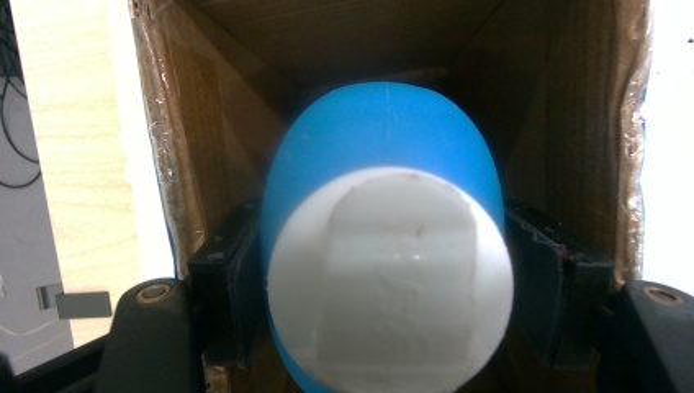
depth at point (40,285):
108 centimeters
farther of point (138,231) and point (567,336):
point (138,231)
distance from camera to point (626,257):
7 centimeters
